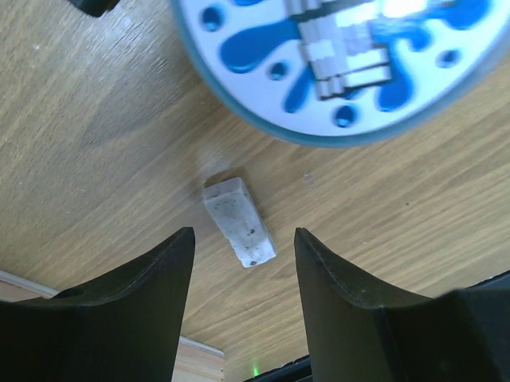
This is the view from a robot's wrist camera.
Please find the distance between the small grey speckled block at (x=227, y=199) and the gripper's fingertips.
1.8 cm

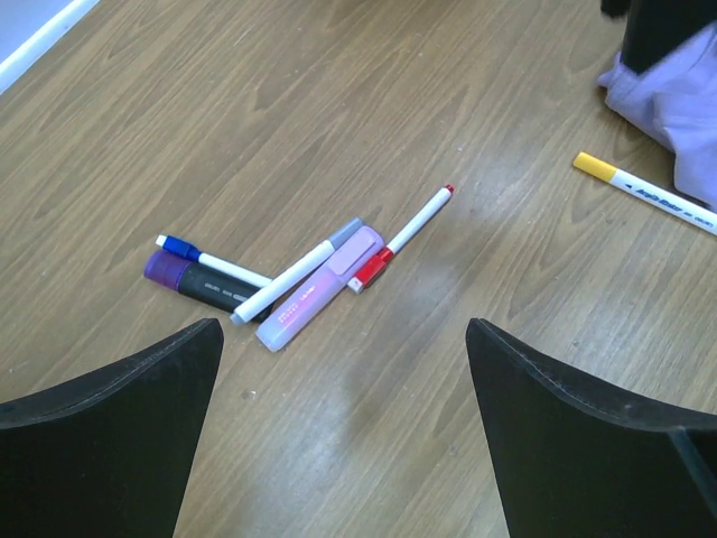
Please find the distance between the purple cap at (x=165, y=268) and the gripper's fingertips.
24.5 cm

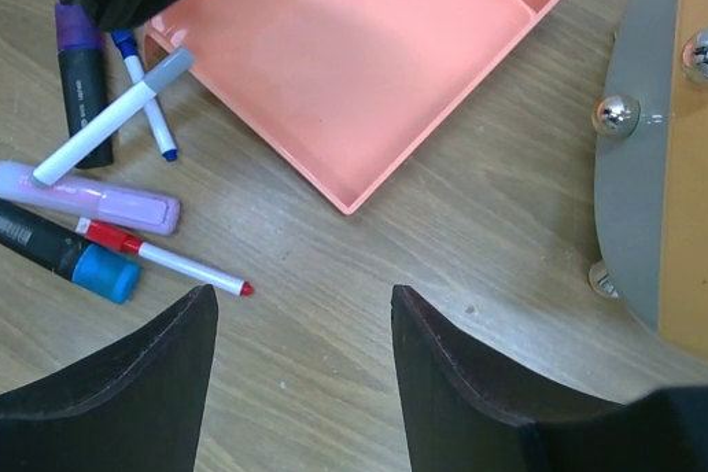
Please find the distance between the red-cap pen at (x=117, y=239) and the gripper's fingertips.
21.0 cm

